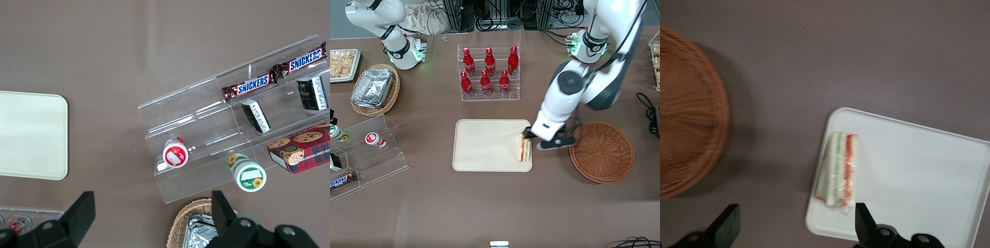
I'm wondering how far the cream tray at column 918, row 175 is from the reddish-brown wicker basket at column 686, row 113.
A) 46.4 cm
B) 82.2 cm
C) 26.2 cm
A)
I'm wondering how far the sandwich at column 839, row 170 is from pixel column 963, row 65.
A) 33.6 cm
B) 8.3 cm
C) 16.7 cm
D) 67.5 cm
A)
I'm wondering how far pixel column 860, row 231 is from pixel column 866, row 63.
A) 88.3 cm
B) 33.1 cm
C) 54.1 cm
B)
